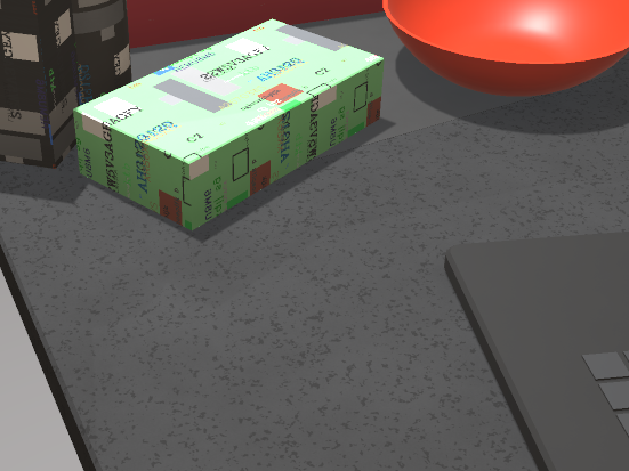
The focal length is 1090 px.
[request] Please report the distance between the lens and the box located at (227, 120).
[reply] 59 centimeters.
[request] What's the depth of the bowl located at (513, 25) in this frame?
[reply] 79 centimeters.
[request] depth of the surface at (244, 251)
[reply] 56 centimeters.
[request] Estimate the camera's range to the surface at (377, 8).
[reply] 83 centimeters.
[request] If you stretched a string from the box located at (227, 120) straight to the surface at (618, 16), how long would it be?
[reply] 31 centimeters.
